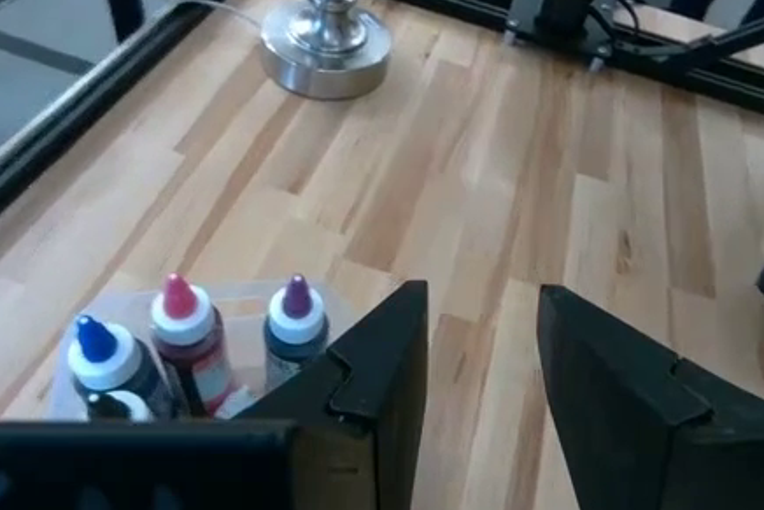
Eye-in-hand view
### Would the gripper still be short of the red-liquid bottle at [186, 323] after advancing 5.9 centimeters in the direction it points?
Yes.

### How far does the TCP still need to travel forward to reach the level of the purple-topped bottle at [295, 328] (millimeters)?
154 millimeters.

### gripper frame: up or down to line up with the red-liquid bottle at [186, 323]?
Down.

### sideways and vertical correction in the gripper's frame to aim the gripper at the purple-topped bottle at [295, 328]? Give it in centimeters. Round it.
Left: 9 centimeters, down: 10 centimeters.

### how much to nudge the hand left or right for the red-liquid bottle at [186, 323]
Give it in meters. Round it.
Left: 0.13 meters.

